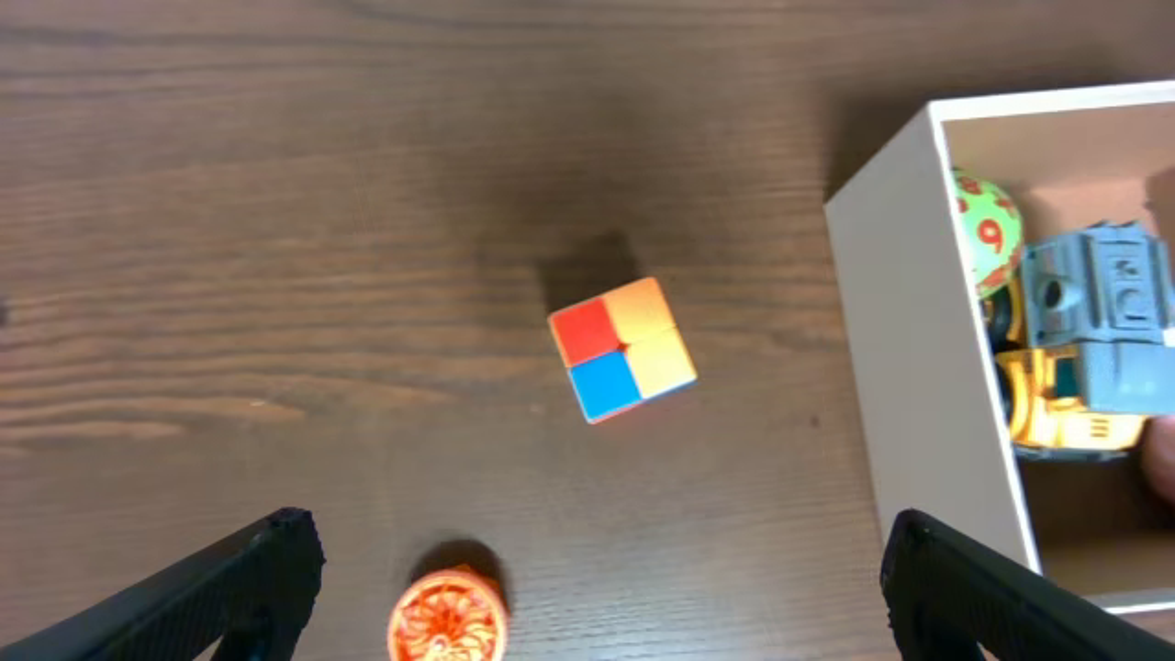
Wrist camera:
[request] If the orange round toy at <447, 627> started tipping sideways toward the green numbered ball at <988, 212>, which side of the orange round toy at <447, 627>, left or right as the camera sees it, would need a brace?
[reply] right
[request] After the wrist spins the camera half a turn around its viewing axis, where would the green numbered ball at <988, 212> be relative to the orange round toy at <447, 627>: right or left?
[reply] left
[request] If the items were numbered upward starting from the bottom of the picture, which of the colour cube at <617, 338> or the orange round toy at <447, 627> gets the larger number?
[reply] the colour cube
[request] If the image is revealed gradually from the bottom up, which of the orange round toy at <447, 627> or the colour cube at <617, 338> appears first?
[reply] the orange round toy
